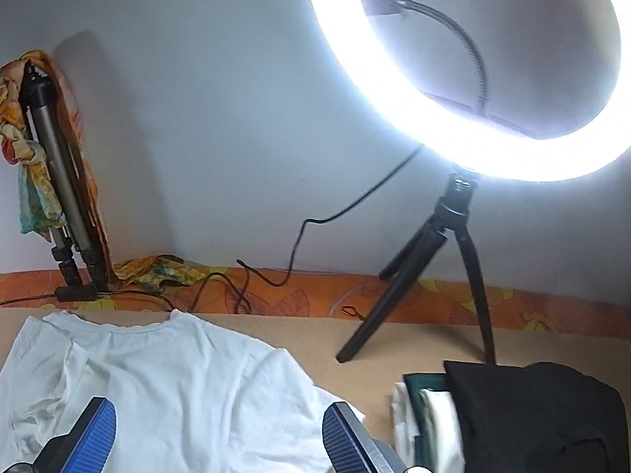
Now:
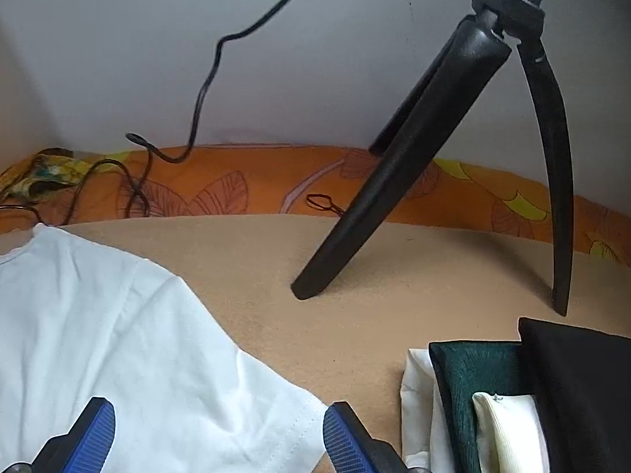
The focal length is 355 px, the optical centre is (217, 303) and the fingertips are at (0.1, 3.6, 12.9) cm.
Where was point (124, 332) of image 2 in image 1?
[249, 377]
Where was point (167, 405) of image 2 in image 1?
[282, 410]
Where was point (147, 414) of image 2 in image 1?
[272, 415]
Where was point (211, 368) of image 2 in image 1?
[303, 393]
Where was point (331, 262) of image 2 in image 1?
[357, 344]
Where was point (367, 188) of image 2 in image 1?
[378, 304]
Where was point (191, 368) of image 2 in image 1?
[293, 393]
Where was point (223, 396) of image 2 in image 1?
[309, 406]
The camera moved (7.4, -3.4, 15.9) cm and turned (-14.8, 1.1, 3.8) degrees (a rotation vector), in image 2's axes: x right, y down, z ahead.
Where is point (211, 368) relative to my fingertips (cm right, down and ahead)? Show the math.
Same point in image 1: (303, 393)
Lens distortion: too large to triangulate
Estimated depth ≈ 15.0 cm
Right of the camera = (x − centre x) × depth ÷ focal length = (211 − 217) × 15.0 ÷ 355 = -0.3 cm
Down from the camera = (y − centre y) × depth ÷ focal length = (368 − 303) × 15.0 ÷ 355 = 2.7 cm
Offset = (right, down, depth) − fingertips = (-0.3, 2.7, 15.0) − (0.1, 3.6, 12.9) = (-0.4, -0.9, 2.1) cm
Between the fingers? no
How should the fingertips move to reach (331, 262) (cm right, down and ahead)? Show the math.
Same point in image 1: (357, 344)
Lens distortion: too large to triangulate
Estimated depth ≈ 16.4 cm
Right of the camera ≈ 5.5 cm
Down from the camera ≈ -2.0 cm
Offset = (right, down, depth) − fingertips = (5.5, -2.0, 16.4) − (0.1, 3.6, 12.9) = (5.4, -5.6, 3.5) cm
Between the fingers? no
